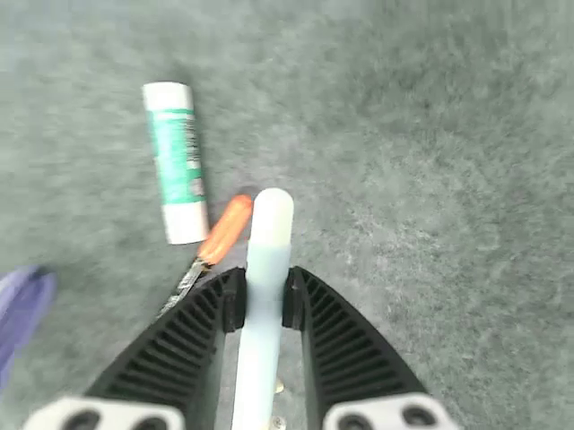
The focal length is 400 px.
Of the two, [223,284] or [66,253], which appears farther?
[66,253]

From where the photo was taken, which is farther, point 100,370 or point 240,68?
point 100,370

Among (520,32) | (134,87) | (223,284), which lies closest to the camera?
(223,284)

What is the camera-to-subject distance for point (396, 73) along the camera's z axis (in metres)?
0.21

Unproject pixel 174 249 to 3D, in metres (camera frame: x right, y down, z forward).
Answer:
(-0.071, 0.020, 0.236)

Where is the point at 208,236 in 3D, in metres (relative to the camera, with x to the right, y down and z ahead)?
(-0.049, 0.012, 0.225)

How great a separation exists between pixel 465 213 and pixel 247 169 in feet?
0.40

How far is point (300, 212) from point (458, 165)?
3.47 inches

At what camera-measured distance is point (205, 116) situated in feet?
0.74

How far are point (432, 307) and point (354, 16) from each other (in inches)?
6.34

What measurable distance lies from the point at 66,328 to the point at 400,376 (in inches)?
9.12

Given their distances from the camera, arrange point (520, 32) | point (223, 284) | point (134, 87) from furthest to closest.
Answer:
point (134, 87) > point (520, 32) > point (223, 284)

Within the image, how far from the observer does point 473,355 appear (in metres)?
0.22

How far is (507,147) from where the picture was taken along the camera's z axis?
21.1 cm

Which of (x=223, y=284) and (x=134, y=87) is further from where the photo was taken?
(x=134, y=87)

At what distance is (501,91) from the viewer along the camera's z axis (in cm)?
20.8

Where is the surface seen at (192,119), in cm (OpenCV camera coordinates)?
(-5.7, -5.2, 22.1)

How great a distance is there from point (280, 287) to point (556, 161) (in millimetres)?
166

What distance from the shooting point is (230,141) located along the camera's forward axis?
0.23 meters

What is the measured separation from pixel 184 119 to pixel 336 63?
0.282 feet

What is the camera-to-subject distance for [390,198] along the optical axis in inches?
8.65

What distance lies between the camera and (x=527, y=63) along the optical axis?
205 mm

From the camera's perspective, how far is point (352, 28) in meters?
0.21
